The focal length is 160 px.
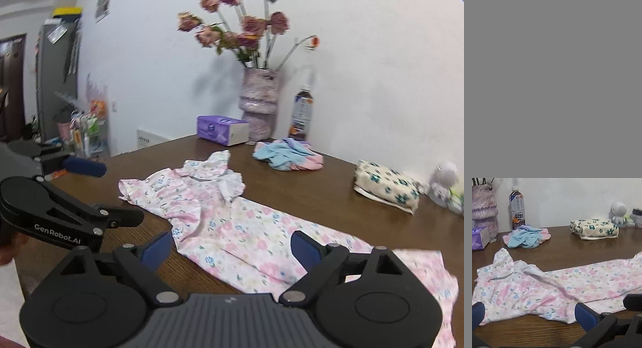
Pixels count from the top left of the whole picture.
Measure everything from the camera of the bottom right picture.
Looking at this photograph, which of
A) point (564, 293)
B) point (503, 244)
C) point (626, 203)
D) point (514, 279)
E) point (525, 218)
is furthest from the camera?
point (626, 203)

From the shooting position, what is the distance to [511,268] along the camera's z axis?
358mm

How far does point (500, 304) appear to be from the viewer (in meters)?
0.247

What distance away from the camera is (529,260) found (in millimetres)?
427

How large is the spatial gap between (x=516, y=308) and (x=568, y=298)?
3.54 inches

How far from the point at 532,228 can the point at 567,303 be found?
16.32 inches

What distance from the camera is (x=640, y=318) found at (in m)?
0.093

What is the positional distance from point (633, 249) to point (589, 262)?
8.03 inches

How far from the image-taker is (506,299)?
255 millimetres

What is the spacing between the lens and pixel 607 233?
58.9cm

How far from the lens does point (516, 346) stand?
0.622ft

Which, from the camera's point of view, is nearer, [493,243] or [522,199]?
[493,243]

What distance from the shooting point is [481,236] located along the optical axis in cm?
49.7

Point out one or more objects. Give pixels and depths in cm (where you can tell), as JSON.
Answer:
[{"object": "crumpled blue-and-pink garment", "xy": [526, 239], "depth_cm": 51.0}, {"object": "floral dress", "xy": [551, 288]}, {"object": "small white figurine", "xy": [618, 212], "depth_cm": 76.7}, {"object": "vase", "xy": [482, 207], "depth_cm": 56.1}, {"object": "brown table", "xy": [604, 243], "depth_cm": 54.5}]

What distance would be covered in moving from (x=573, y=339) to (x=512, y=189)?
0.645 m

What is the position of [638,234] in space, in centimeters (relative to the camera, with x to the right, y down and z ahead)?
(40.0, -13.8, 67.8)

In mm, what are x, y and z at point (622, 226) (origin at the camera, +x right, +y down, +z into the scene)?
(361, -198, 790)

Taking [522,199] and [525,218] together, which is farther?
[525,218]
